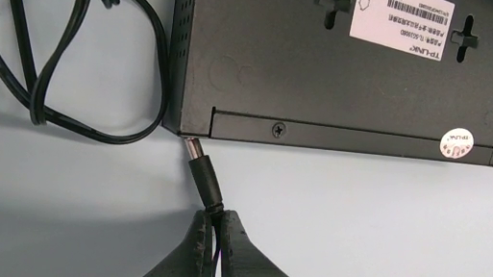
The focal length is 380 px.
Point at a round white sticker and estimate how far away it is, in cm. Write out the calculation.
Position in the image: (456, 141)
Opposite edges: (456, 128), (456, 158)
Size in pixels = 158 - 128 = 30 px
Actual size ≈ 1.3 cm
Depth = focal length * actual size / size in pixels = 380 * 1.3 / 30 = 16.5 cm
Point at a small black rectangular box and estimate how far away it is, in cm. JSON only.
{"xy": [271, 67], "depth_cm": 12.1}
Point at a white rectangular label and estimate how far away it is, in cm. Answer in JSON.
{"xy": [397, 16], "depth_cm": 13.5}
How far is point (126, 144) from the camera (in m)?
0.134
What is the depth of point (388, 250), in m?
0.193
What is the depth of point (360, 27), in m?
0.130
